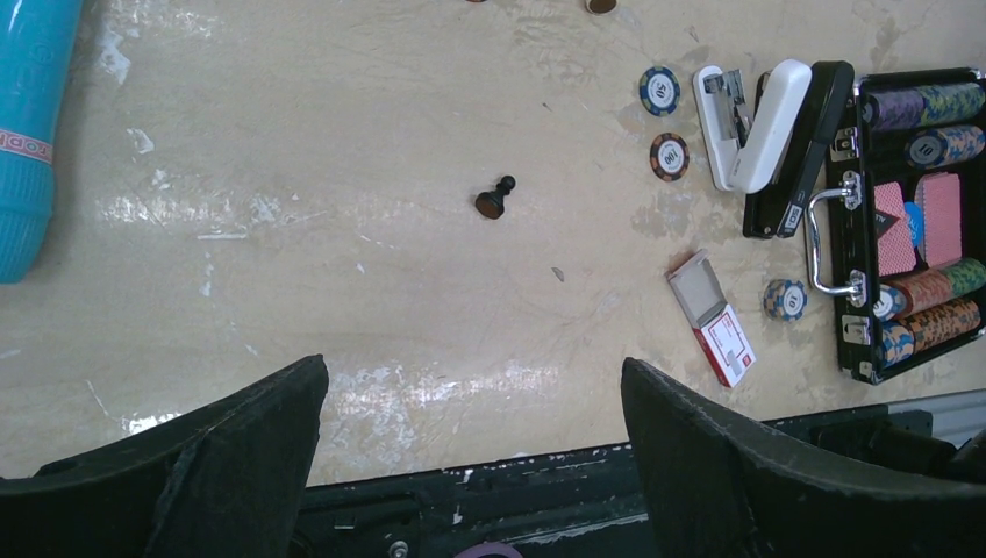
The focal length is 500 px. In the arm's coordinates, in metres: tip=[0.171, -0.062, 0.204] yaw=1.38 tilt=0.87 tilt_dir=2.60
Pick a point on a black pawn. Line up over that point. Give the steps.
Black pawn: pixel (491, 198)
Where the gripper would land: (370, 306)
Gap right in the picture ≈ 0.078 m
Gap up in the picture ≈ 0.074 m
Picture right, in the arm's axes = (cos(yaw), sin(yaw)) = (cos(1.38), sin(1.38)) = (0.190, 0.982)
Picture up, in the arm's axes = (-sin(yaw), cos(yaw)) = (-0.982, 0.190)
Move = gap right * picture right + gap up * picture up = 0.078 * (0.190, 0.982) + 0.074 * (-0.982, 0.190) = (-0.058, 0.091) m
Target = tip + move = (0.171, -0.062) + (-0.058, 0.091) = (0.113, 0.029) m
Distance to move = sqrt((-0.058)^2 + 0.091^2) = 0.108 m
Lined up to begin with (within 0.02 m)? 0.108 >= 0.02, so no
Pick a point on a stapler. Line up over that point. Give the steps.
Stapler: pixel (723, 111)
Where the gripper would land: (370, 306)
Gap right in the picture ≈ 0.289 m
Gap up in the picture ≈ 0.160 m
Picture right, in the arm's axes = (cos(yaw), sin(yaw)) = (cos(1.38), sin(1.38)) = (0.190, 0.982)
Picture up, in the arm's axes = (-sin(yaw), cos(yaw)) = (-0.982, 0.190)
Move = gap right * picture right + gap up * picture up = 0.289 * (0.190, 0.982) + 0.160 * (-0.982, 0.190) = (-0.102, 0.314) m
Target = tip + move = (0.171, -0.062) + (-0.102, 0.314) = (0.069, 0.252) m
Distance to move = sqrt((-0.102)^2 + 0.314^2) = 0.330 m
Lined up to begin with (within 0.02 m)? 0.330 >= 0.02, so no
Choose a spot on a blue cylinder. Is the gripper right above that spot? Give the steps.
Blue cylinder: pixel (35, 63)
Where the gripper would land: (370, 306)
Gap right in the picture ≈ -0.160 m
Gap up in the picture ≈ 0.122 m
Picture right, in the arm's axes = (cos(yaw), sin(yaw)) = (cos(1.38), sin(1.38)) = (0.190, 0.982)
Picture up, in the arm's axes = (-sin(yaw), cos(yaw)) = (-0.982, 0.190)
Move = gap right * picture right + gap up * picture up = -0.160 * (0.190, 0.982) + 0.122 * (-0.982, 0.190) = (-0.150, -0.134) m
Target = tip + move = (0.171, -0.062) + (-0.150, -0.134) = (0.021, -0.196) m
Distance to move = sqrt((-0.150)^2 + (-0.134)^2) = 0.201 m
Lined up (within 0.02 m)? 0.201 >= 0.02, so no
